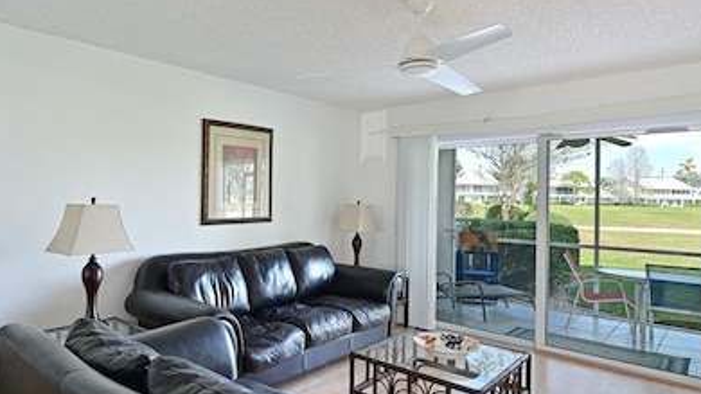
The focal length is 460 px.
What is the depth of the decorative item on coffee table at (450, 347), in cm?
269.9
